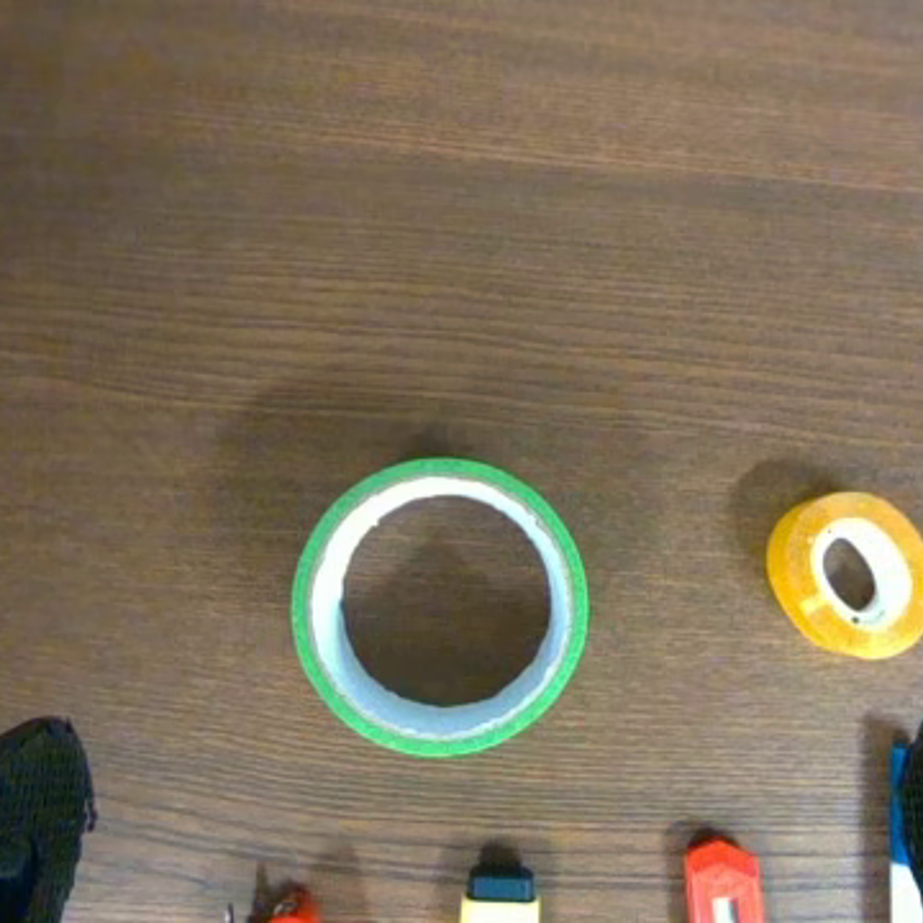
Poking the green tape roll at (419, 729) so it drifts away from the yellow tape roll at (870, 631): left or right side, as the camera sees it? right
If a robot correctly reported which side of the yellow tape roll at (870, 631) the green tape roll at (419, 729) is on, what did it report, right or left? left
